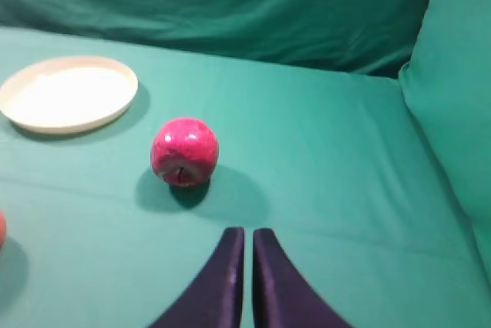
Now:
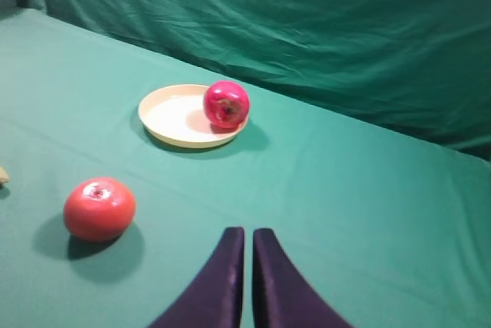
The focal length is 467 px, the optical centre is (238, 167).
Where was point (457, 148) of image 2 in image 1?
[365, 72]
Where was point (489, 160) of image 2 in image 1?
[396, 77]
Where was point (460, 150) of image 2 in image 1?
[368, 73]
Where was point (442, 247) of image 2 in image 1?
[368, 182]
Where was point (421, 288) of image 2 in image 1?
[354, 233]
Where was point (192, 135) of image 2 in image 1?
[75, 118]
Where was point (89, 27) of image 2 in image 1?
out of view
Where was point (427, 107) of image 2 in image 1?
[328, 35]
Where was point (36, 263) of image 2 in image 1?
out of view
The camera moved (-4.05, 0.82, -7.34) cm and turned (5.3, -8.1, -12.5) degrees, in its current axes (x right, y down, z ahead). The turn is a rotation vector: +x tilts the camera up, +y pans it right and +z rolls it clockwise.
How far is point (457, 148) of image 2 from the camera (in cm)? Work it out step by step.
In image 1: (365, 72)
Lens distortion: small
With the camera's turn undone = (365, 72) rotated by (-5.3, 8.1, 12.5) degrees = (451, 150)
Disparity in x = 451 - 457 = -6 px, too small to triangulate
Estimated depth ≈ 84.8 cm
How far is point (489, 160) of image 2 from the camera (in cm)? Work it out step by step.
In image 1: (396, 77)
Lens distortion: small
With the camera's turn undone = (396, 77) rotated by (-5.3, 8.1, 12.5) degrees = (483, 162)
Disparity in x = 483 - 489 = -6 px, too small to triangulate
Estimated depth ≈ 82.8 cm
